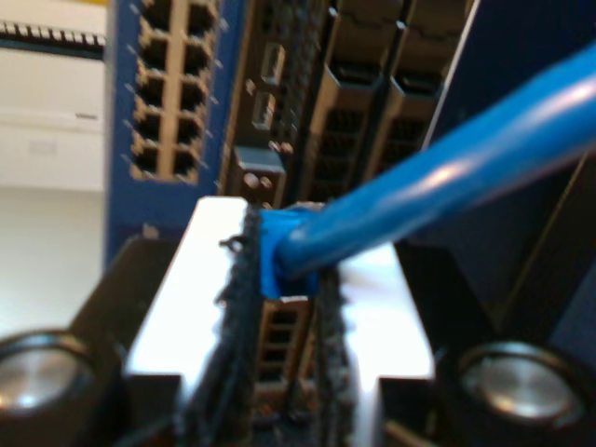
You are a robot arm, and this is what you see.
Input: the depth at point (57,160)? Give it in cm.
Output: 302.6
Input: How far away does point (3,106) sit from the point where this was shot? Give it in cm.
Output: 285.2
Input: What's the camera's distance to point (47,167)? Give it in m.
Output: 3.032
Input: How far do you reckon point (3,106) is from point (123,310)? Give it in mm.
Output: 3204
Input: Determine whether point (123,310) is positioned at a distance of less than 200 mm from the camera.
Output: yes
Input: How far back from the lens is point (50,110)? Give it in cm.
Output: 289.9
